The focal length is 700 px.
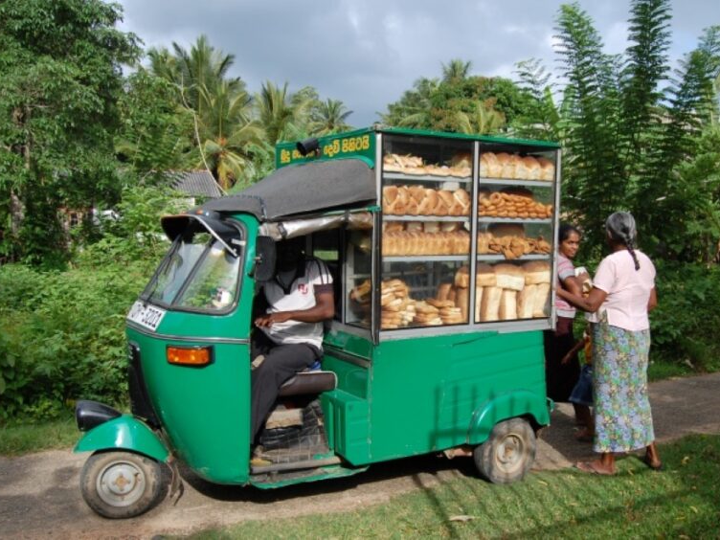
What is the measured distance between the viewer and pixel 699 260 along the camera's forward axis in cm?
1328

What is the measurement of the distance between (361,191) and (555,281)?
5.54 feet

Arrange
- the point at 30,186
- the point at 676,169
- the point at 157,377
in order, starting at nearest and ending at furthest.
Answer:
the point at 157,377
the point at 676,169
the point at 30,186

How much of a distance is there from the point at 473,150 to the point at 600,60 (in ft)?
21.5

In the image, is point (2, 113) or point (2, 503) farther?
point (2, 113)

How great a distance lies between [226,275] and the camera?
162 inches

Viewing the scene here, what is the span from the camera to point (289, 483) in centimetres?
425

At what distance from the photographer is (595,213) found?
10337mm

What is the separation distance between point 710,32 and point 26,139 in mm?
11649

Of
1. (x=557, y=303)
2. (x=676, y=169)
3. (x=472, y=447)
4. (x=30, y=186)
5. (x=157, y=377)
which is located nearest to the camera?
(x=157, y=377)

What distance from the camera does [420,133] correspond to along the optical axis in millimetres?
4324

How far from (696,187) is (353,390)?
829 cm

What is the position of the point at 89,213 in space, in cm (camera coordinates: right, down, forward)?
(-570, -120, 1510)

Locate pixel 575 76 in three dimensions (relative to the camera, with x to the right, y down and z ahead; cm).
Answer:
(314, -282, 1010)

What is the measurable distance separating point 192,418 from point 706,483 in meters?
3.40

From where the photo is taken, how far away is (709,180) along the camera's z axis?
36.3ft

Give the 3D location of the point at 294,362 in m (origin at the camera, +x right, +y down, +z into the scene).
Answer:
(-0.41, 0.58, 4.43)

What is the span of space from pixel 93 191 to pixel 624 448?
12.4 meters

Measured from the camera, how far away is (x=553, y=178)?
498 centimetres

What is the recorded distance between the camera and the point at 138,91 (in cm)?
1475

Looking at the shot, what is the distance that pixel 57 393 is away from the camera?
640cm

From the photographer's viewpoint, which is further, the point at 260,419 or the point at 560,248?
the point at 560,248

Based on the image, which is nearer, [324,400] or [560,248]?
[324,400]
